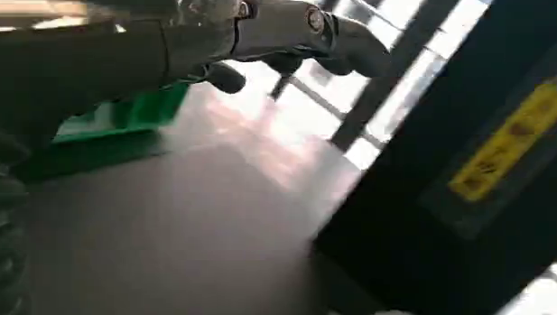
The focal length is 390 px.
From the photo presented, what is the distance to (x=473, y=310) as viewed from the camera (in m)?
0.285

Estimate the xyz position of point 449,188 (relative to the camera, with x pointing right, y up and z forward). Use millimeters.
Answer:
(127, -23, 284)

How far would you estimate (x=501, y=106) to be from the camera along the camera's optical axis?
26.3 centimetres

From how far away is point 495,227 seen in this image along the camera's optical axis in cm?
27.2

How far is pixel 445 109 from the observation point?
280mm

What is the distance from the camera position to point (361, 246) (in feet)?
1.050

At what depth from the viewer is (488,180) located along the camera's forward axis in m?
0.271

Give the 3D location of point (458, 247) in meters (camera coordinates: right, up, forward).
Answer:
(0.135, -0.068, 0.285)

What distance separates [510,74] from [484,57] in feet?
0.068

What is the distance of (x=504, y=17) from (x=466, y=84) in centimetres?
4.9

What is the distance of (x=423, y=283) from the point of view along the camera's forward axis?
300 millimetres

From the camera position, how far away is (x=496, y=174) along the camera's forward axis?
269 millimetres

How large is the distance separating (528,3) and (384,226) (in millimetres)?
186

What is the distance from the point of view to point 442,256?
291 mm

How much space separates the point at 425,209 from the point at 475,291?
7.1 cm

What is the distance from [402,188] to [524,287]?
0.110 meters

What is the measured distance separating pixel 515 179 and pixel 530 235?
0.133 feet

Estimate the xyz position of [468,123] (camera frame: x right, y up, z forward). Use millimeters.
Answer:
(137, 25, 273)
